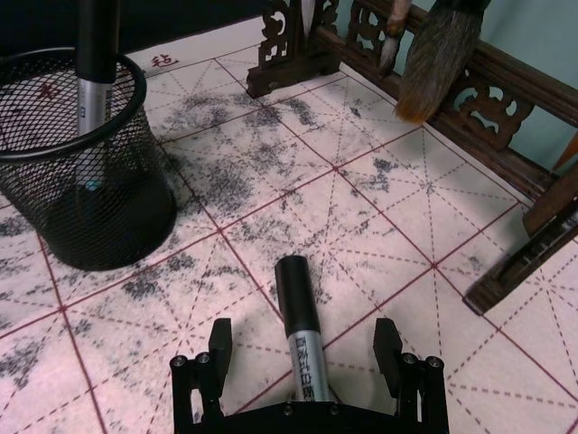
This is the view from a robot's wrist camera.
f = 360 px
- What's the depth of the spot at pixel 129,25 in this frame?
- 16.0 inches
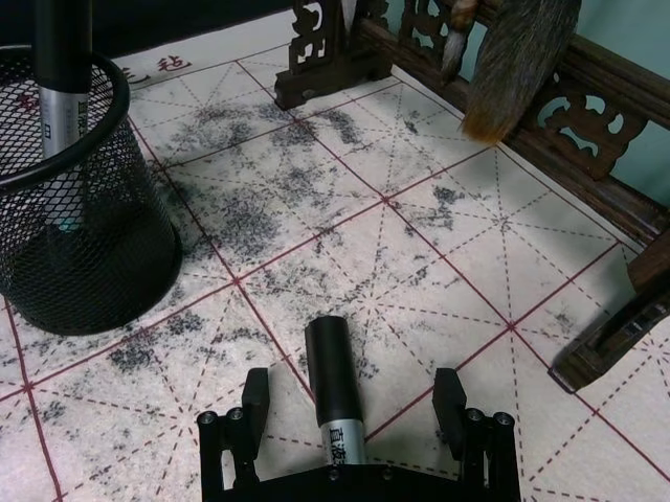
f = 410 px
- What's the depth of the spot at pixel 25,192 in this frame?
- 5.1 inches
